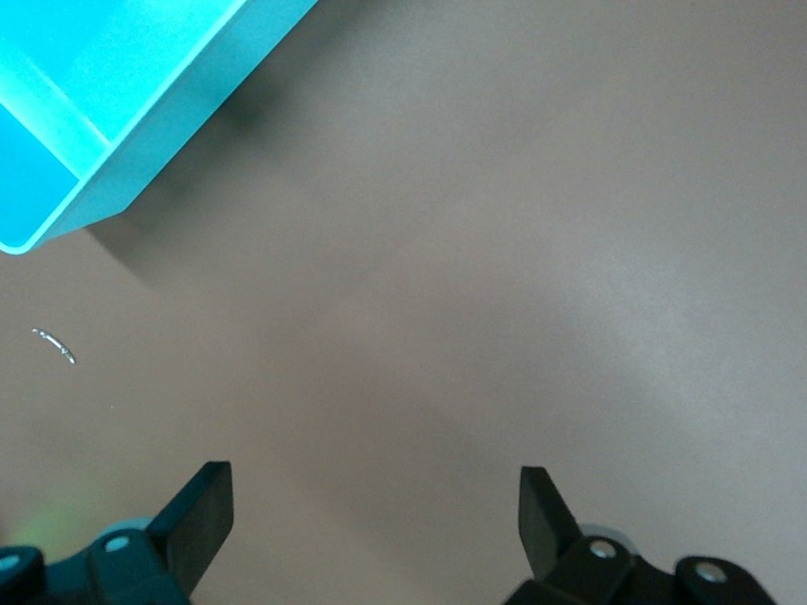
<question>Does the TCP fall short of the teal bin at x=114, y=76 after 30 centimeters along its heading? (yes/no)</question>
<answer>no</answer>
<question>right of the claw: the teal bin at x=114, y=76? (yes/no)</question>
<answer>no</answer>
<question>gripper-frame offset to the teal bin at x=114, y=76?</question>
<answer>left 19.9 centimeters, then up 21.0 centimeters, then forward 19.9 centimeters</answer>
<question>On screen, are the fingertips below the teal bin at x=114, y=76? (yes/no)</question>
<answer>yes</answer>
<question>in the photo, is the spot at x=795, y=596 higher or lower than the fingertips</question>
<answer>lower</answer>
